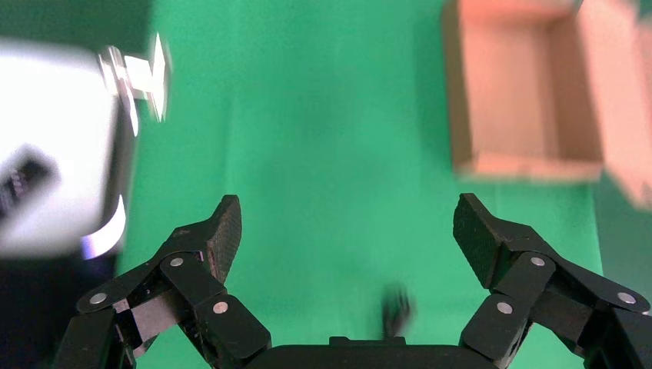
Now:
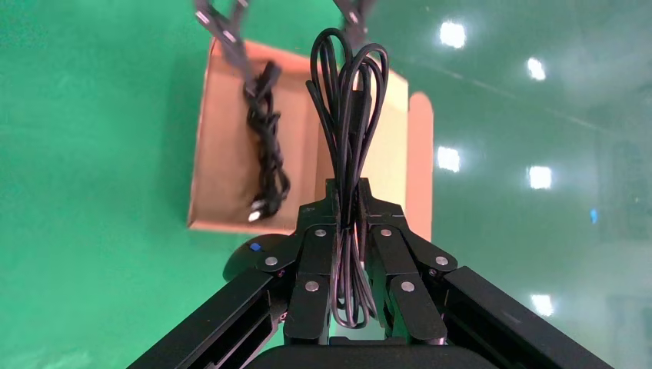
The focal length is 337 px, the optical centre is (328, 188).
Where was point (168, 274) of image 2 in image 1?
[446, 203]
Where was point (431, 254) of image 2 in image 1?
on the gripper
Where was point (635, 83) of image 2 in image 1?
out of view
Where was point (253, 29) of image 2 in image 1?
out of view
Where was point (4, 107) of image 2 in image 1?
[305, 60]
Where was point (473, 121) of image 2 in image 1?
out of view
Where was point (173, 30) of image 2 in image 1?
out of view
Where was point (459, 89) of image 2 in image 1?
out of view
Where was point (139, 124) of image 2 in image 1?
[401, 65]
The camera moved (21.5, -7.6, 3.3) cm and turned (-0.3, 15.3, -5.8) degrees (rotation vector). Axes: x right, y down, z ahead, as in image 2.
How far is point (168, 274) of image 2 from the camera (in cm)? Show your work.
Same point in image 1: (446, 203)
Lens distortion: small
Corrected for the turn = (446, 203) rotated by (0.3, -15.3, 5.8) degrees = (350, 207)
Parallax in x = 350 - 168 = 182 px
Pixels from centre = 350 - 328 = 22 px
Depth = (focal length · move right - pixels from centre · move ahead) / parallax = (337 · 21.5 - 22 · 3.3) / 182 = (7245.5 - 72.6) / 182 = 7172.9 / 182 = 39.4 cm
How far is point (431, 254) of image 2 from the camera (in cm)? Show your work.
Same point in image 1: it moves with the camera, so can't triangulate
Estimated depth ≈ 10.4 cm
